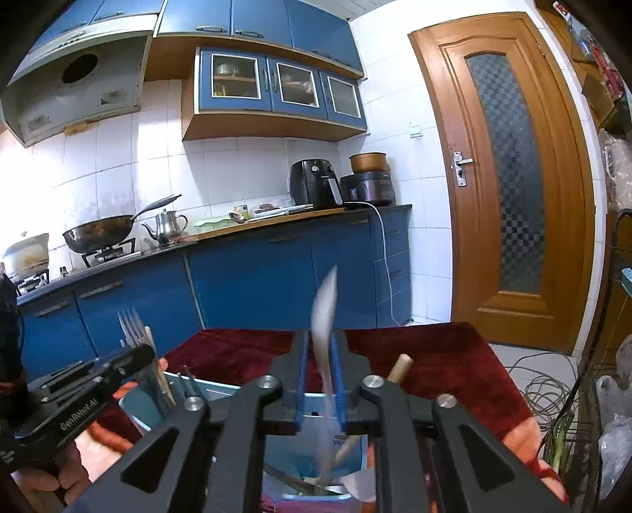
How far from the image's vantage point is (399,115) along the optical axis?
118.9 cm

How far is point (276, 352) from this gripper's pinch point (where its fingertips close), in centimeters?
27.8

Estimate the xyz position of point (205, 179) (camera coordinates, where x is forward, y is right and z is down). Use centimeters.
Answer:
(108.2, -57.3, -48.6)

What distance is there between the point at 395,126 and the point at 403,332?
1366mm

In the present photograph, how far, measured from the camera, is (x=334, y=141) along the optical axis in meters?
1.56

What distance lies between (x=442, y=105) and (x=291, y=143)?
0.94 m

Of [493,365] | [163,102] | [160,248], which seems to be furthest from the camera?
[163,102]

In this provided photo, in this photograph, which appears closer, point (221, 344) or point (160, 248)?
point (221, 344)

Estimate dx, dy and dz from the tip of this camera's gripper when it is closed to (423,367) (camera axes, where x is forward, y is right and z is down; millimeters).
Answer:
(158, 142, 90)

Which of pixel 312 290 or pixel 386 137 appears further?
pixel 386 137

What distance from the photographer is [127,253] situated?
68.3cm

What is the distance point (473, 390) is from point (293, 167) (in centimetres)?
123.5

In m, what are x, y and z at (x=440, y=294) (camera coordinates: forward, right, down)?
(1.364, 0.767, 0.125)

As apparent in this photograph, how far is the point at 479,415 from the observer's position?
7.12 inches

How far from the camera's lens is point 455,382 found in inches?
9.54

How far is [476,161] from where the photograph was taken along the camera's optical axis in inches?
35.54

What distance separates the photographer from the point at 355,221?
1.08 metres

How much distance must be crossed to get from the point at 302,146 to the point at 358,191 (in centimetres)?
50.3

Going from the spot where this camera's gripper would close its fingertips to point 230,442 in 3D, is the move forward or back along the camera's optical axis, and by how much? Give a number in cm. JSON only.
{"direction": "back", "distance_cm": 7.9}

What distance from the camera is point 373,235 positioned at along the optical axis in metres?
1.17

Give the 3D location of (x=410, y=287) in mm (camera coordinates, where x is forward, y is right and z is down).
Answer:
(1505, 616, 88)

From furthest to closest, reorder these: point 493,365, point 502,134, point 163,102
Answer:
1. point 163,102
2. point 502,134
3. point 493,365

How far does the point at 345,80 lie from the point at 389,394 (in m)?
1.73

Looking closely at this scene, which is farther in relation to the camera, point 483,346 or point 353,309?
point 353,309

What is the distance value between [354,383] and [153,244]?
1.18 m

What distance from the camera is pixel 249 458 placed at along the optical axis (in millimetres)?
46

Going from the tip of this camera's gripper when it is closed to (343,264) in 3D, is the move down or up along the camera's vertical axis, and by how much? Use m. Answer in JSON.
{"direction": "up", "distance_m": 0.080}
